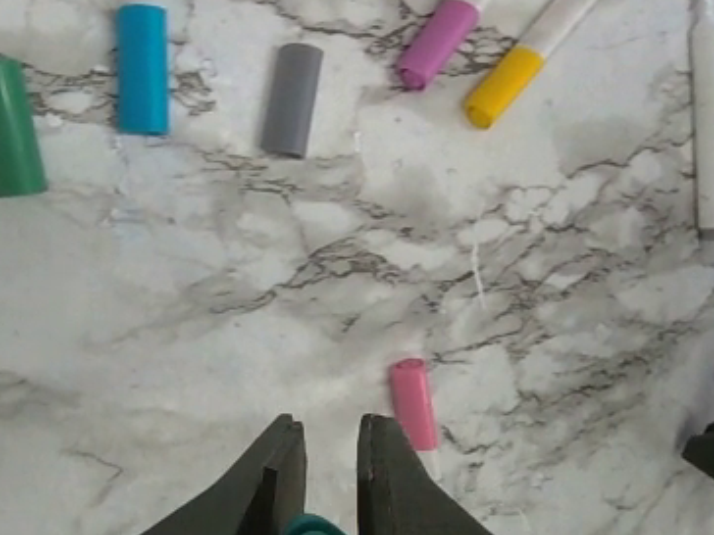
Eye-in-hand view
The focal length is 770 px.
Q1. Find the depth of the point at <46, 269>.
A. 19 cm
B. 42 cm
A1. A.

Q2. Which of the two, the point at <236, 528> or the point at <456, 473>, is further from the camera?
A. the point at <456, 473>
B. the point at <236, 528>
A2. A.

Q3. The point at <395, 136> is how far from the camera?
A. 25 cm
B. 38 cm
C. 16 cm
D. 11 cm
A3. A.

